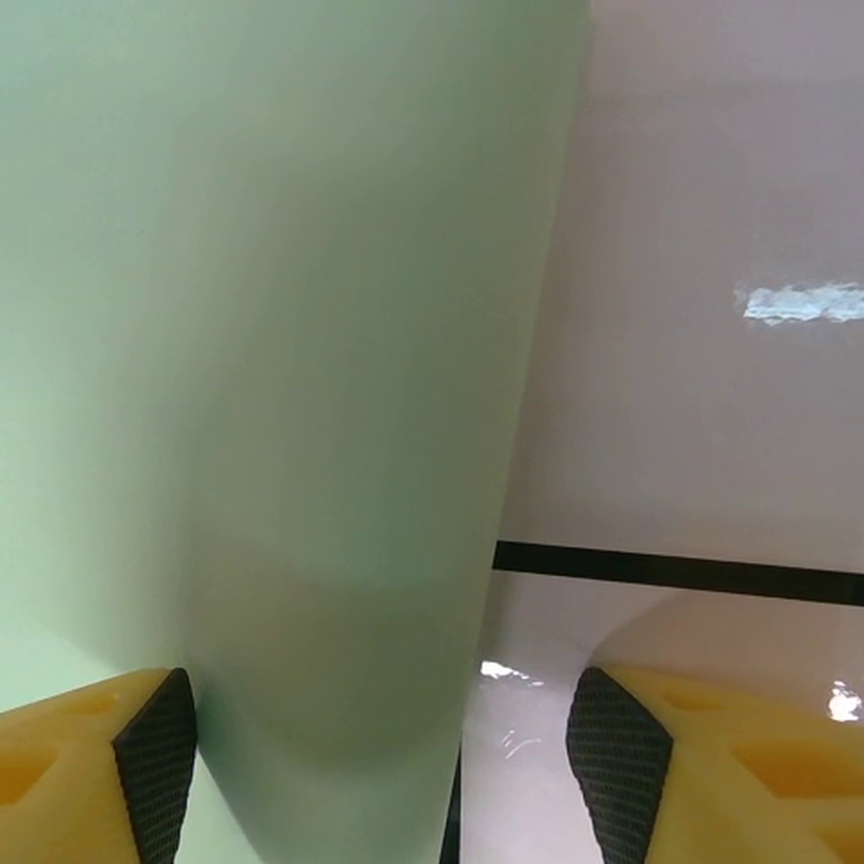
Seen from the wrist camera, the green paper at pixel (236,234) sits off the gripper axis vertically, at 57 millimeters up.
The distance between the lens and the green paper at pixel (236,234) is 84 millimeters.
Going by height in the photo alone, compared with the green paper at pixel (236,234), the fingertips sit lower.
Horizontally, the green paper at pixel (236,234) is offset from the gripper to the left.
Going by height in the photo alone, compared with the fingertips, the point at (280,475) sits higher.
